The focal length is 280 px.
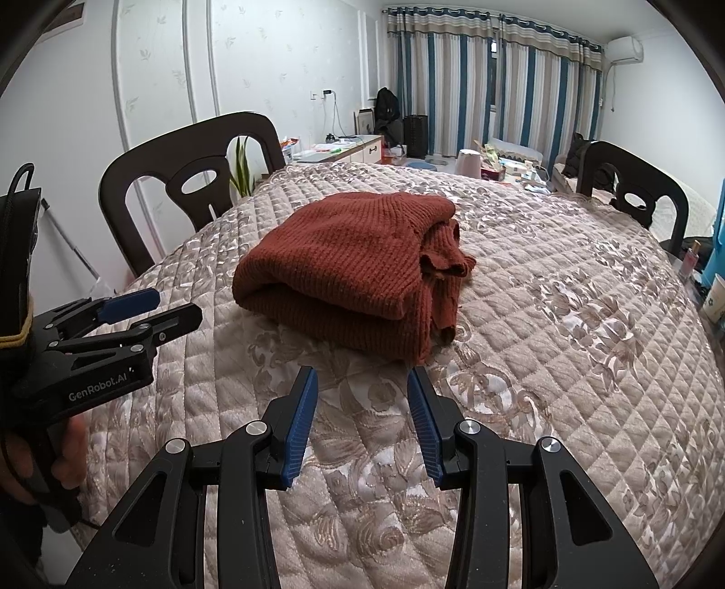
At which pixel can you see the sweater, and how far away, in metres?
[345, 272], 0.175 metres

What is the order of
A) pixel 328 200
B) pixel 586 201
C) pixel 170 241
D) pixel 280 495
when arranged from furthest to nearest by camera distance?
pixel 170 241 > pixel 586 201 > pixel 328 200 > pixel 280 495

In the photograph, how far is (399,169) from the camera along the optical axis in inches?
22.03

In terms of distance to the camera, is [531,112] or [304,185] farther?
[531,112]

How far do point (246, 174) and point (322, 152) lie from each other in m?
0.730

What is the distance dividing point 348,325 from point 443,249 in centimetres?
9.4

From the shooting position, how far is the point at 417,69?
2885 millimetres

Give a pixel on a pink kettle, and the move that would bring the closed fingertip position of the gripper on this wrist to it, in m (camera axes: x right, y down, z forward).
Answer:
[469,163], offset (0.527, -0.716, 1.027)

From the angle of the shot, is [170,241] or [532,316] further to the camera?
[170,241]

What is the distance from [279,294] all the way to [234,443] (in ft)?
0.486

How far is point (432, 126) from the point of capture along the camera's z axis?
11.194 feet

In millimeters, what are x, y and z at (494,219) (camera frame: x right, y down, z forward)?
(203, -129, 375)

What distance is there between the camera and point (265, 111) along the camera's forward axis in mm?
1573

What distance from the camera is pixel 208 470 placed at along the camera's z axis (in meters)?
0.062

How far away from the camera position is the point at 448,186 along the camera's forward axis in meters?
0.474

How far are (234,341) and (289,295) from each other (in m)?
0.068

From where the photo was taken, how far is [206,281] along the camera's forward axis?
0.922ft

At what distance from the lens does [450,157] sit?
3.602 metres

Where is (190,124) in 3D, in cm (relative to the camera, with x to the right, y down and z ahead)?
(-94.2, -99.4, 108.6)
